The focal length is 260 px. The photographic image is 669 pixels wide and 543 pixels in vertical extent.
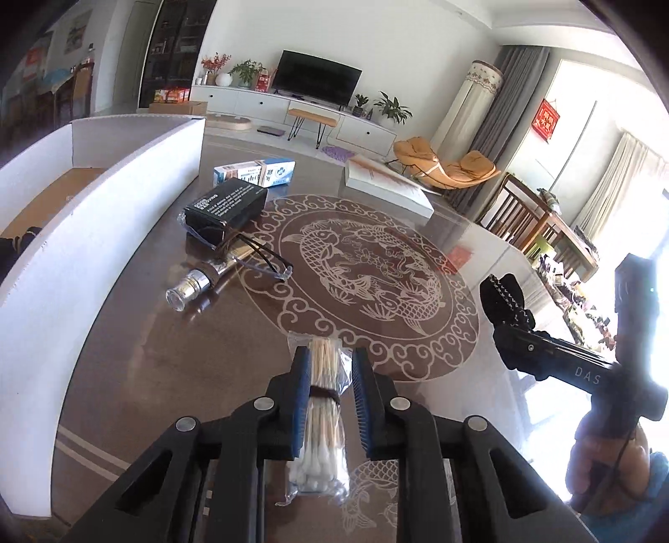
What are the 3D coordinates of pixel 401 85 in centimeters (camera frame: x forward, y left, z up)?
(213.2, -83.2, 230.7)

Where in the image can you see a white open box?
(104,208)

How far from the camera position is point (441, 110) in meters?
2.275

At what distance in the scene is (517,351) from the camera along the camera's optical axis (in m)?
0.165

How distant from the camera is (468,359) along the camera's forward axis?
0.927ft

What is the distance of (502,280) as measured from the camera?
0.707ft

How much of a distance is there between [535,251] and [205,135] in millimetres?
2466

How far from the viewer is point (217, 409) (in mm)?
162

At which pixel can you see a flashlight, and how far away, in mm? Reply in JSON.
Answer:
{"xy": [200, 282], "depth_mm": 207}

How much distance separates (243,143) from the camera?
1.719 feet

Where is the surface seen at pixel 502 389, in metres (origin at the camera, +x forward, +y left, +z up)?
(0.267, -0.234, -0.133)

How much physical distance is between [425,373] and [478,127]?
305.5 centimetres

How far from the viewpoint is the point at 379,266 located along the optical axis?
13.61 inches

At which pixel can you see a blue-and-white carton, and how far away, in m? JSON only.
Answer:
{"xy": [255, 172], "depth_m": 0.352}

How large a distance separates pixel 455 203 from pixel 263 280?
2887 millimetres

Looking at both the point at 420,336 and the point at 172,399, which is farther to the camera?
the point at 420,336

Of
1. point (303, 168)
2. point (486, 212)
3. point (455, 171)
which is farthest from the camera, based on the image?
point (486, 212)

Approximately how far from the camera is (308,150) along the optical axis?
2203mm

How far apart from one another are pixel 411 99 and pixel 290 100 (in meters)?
1.362

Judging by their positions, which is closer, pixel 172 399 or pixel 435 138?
pixel 172 399

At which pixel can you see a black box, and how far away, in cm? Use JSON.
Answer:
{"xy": [225, 205], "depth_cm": 27.0}
